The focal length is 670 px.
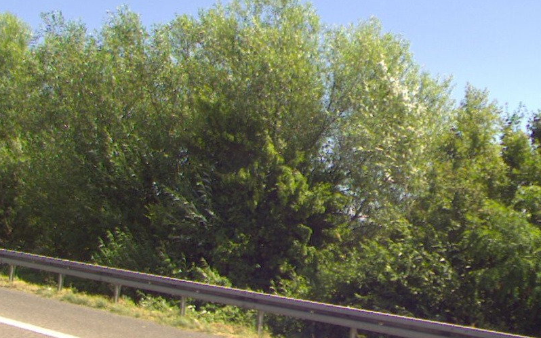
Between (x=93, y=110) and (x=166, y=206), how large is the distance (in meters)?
3.34

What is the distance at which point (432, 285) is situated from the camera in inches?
490

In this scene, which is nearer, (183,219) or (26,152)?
(183,219)

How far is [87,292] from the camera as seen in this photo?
17.3 meters

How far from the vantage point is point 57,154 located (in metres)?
21.3

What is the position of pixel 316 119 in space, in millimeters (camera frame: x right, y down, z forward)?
(1262, -1259, 18188)

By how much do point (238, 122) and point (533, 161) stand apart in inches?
343

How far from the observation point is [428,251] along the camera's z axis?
12669 mm

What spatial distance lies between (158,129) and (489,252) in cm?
1060

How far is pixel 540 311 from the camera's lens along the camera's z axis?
42.3 ft

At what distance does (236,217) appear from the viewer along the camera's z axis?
56.7 ft

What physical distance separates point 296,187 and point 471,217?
17.7 feet

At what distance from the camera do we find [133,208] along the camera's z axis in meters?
19.6

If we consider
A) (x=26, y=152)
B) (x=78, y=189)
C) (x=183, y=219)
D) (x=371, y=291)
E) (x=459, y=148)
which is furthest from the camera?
(x=26, y=152)

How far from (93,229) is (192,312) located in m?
5.40

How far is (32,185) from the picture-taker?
76.3 feet

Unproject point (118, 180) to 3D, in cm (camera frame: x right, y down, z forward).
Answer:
(-419, 35, 1920)

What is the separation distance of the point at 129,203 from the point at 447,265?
387 inches

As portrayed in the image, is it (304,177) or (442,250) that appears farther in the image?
(304,177)

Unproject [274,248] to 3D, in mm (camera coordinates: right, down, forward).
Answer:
(135, 2011, 17657)

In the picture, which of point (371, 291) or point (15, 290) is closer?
point (371, 291)

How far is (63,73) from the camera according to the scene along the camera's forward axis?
20.8 m

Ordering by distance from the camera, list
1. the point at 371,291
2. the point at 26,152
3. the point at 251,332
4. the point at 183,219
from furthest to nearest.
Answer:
the point at 26,152
the point at 183,219
the point at 371,291
the point at 251,332
